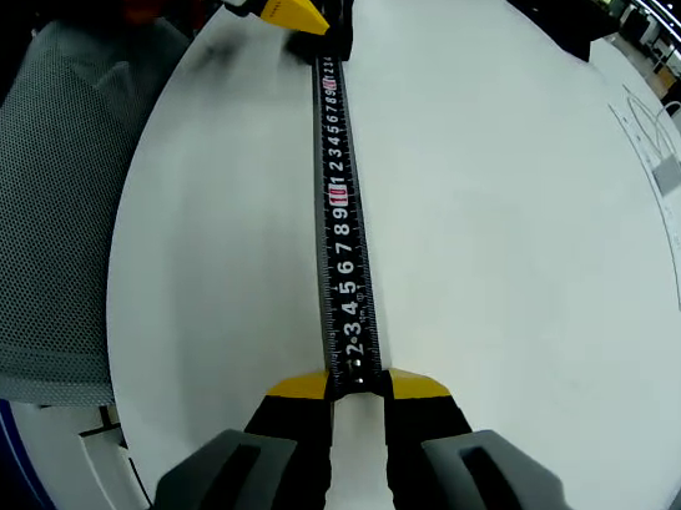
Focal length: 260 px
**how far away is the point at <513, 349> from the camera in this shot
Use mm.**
The depth is 121 mm.

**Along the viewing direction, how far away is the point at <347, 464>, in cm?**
11.2 cm or so.

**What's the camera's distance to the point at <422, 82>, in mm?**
About 173 mm from the camera.

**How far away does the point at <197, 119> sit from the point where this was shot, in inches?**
It's 7.1 in away.

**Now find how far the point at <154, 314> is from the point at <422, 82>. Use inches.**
~10.3 in

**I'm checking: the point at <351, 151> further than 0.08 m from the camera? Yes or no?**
yes

